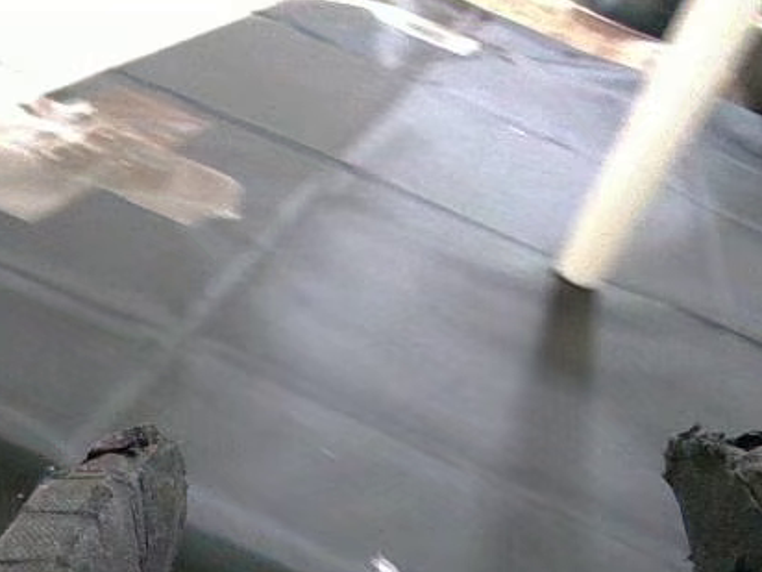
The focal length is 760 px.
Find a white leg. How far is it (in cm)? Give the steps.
Position in the image: (703, 56)
Opposite edges: (646, 90), (704, 119)
Apparent size = √((704 - 646)² + (119 - 90)²) = 65 px
Real size ≈ 2.8 cm
Depth = focal length · real size / apparent size = 760 · 2.8 / 65 = 32.7 cm
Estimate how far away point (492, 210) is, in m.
0.440
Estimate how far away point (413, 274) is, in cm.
35.7
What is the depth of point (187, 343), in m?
0.270
